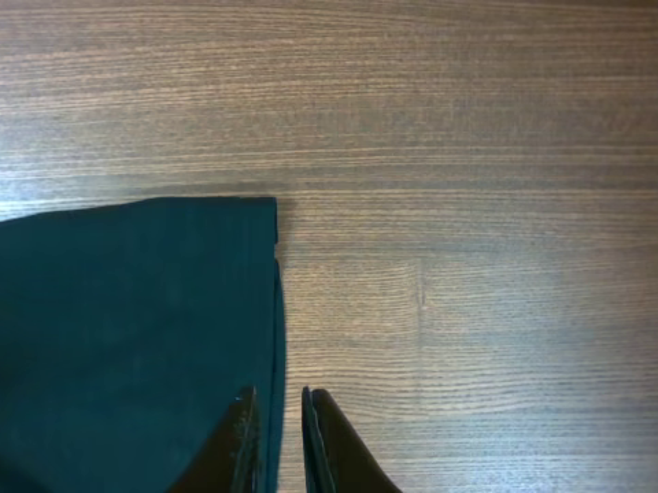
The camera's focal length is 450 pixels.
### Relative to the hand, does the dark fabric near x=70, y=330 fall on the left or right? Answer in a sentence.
In this image, the dark fabric sits on the gripper's left.

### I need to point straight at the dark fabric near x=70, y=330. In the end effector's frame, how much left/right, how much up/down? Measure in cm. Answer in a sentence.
It's 13.7 centimeters to the left and 9.1 centimeters down in the gripper's frame.

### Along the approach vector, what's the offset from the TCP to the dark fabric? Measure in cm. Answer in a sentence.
The gripper's remaining advance to be level with the dark fabric is 15.4 centimeters.

